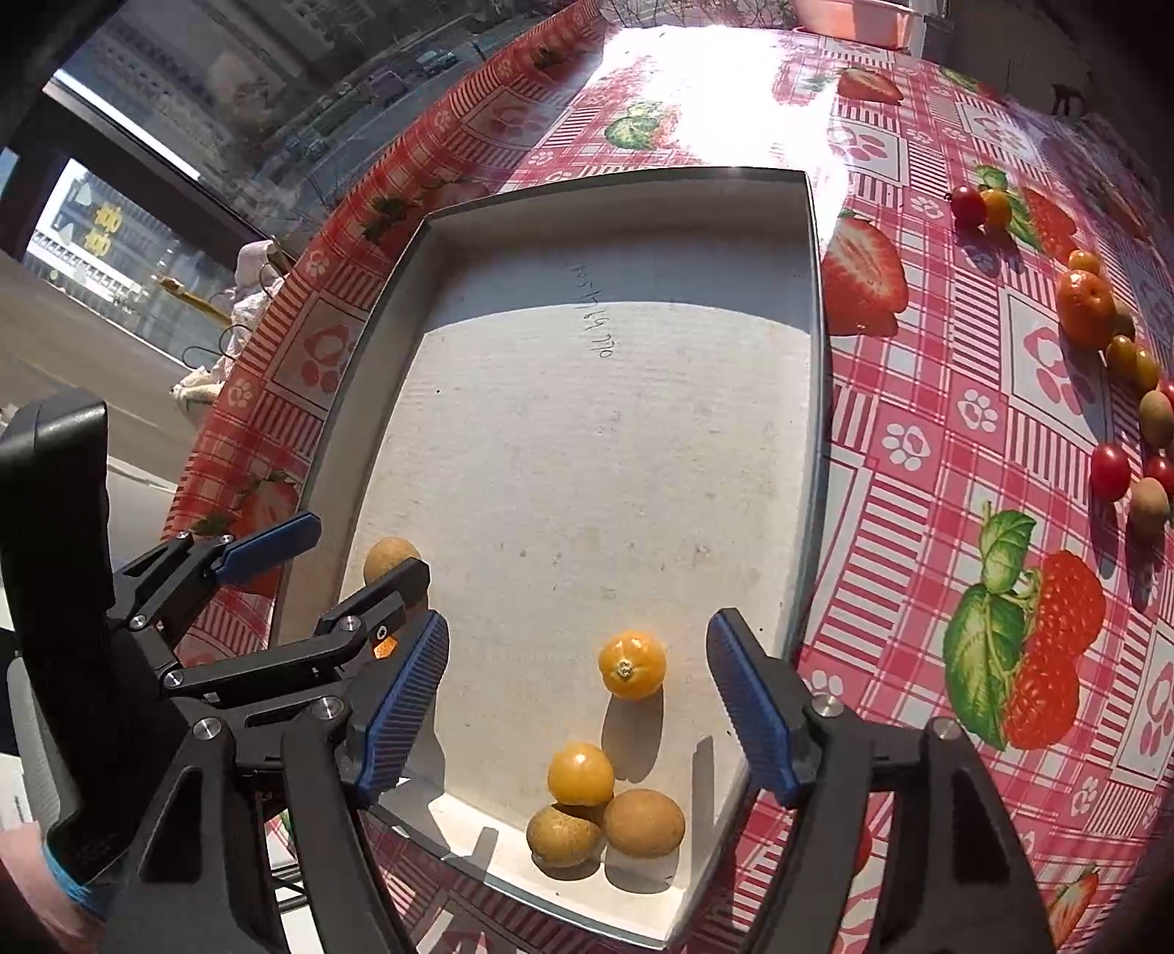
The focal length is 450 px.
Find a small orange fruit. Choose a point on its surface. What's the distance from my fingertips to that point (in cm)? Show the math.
Where the fingertips would meet: at (579, 625), depth ≈ 12.9 cm
Small orange fruit: at (632, 664), depth ≈ 13.0 cm
Ahead = object depth - fingertip depth = 13.0 - 12.9 = 0.1 cm
Right of the fingertips ≈ 1.6 cm
Down from the fingertips ≈ 1.3 cm
Straight-line distance = sqrt(ahead^2 + right^2 + down^2) = sqrt(0.1^2 + 1.6^2 + 1.3^2) = 2.1 cm
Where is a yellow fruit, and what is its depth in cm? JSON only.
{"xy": [579, 772], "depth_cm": 12.6}
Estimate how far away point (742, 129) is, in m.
0.20
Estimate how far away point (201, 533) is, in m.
0.21
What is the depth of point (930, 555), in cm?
11.8
